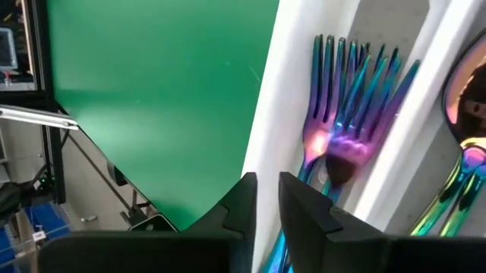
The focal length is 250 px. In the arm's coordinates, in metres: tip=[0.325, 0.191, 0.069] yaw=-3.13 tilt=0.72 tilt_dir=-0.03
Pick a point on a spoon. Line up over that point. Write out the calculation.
Spoon: pixel (465, 89)
Where the gripper would land: (313, 151)
Error right in the picture ~ 0.058 m
Error up in the picture ~ 0.039 m
Picture right, in the arm's axes = (cos(yaw), sin(yaw)) = (cos(-3.13), sin(-3.13)) = (-1.000, -0.012)
Picture up, in the arm's axes = (-sin(yaw), cos(yaw)) = (0.012, -1.000)
Move = error right * picture right + error up * picture up = 0.058 * (-1.000, -0.012) + 0.039 * (0.012, -1.000) = (-0.058, -0.040) m
New position = tip + move = (0.325, 0.191) + (-0.058, -0.040) = (0.267, 0.151) m
Length of the move = sqrt((-0.058)**2 + (-0.040)**2) = 0.070 m
Lined up to begin with (within 0.02 m)? 0.070 >= 0.02, so no
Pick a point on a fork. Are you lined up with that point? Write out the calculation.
Fork: pixel (326, 98)
Where the gripper would land: (313, 151)
Error right in the picture ~ 0.004 m
Error up in the picture ~ 0.031 m
Picture right, in the arm's axes = (cos(yaw), sin(yaw)) = (cos(-3.13), sin(-3.13)) = (-1.000, -0.012)
Picture up, in the arm's axes = (-sin(yaw), cos(yaw)) = (0.012, -1.000)
Move = error right * picture right + error up * picture up = 0.004 * (-1.000, -0.012) + 0.031 * (0.012, -1.000) = (-0.004, -0.031) m
New position = tip + move = (0.325, 0.191) + (-0.004, -0.031) = (0.321, 0.160) m
Length of the move = sqrt((-0.004)**2 + (-0.031)**2) = 0.031 m
Lined up (within 0.02 m)? 0.031 >= 0.02, so no
